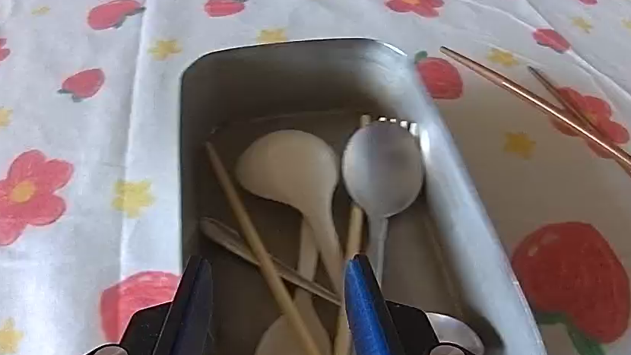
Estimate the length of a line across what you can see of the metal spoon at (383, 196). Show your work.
Real size ≈ 3.6 cm
Edge pixels: (354, 203), (422, 187)
Size in the image = √((422 - 354)² + (203 - 187)²) = 70 px
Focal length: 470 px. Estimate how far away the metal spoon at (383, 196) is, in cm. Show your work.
Distance = focal length · real size / size in the image = 470 · 3.6 / 70 = 24.2 cm
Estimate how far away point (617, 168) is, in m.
0.258
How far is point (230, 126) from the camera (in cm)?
27.8
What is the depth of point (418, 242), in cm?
22.8
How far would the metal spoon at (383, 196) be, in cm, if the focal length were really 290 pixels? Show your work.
Distance = focal length · real size / size in the image = 290 · 3.6 / 70 = 14.9 cm
